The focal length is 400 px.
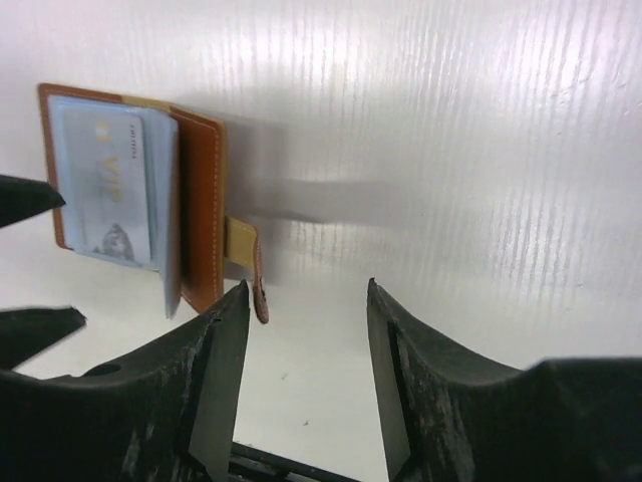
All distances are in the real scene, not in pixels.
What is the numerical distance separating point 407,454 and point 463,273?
0.13 meters

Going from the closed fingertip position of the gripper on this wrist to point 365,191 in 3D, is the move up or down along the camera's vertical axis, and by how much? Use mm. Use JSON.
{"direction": "up", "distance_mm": 45}

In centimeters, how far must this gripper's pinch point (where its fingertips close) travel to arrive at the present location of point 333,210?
6.7

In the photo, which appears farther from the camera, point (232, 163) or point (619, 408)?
point (232, 163)

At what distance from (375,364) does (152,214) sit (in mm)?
163

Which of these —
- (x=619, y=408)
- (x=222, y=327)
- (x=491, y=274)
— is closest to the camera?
(x=619, y=408)

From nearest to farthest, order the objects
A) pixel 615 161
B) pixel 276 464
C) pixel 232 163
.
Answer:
pixel 615 161, pixel 232 163, pixel 276 464

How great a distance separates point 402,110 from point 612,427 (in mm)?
166

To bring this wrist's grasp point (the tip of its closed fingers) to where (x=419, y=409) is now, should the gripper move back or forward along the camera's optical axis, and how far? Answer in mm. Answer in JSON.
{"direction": "back", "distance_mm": 79}

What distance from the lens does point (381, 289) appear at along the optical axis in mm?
138

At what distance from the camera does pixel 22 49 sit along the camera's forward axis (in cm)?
23.0

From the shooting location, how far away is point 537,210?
17.5 centimetres

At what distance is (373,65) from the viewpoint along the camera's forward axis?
0.18 metres

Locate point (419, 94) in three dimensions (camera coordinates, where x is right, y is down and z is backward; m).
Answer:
(0.043, -0.066, -0.174)

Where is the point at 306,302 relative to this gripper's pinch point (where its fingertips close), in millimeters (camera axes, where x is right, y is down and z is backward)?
(-4, 14, -77)

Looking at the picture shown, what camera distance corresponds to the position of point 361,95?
7.16 inches

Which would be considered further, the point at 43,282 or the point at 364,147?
the point at 43,282

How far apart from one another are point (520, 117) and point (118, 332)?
0.28m

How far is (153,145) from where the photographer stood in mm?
211

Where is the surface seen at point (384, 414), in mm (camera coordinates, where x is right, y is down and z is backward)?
(17, 48, -110)

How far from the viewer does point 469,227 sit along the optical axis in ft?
0.61

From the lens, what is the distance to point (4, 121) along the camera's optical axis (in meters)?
0.25

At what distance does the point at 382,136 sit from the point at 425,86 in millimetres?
28

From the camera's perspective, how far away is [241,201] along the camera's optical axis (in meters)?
0.22

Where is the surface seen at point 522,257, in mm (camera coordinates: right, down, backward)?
(93, 7, -183)

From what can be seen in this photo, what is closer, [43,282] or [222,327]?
[222,327]

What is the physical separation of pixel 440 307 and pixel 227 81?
0.16 m
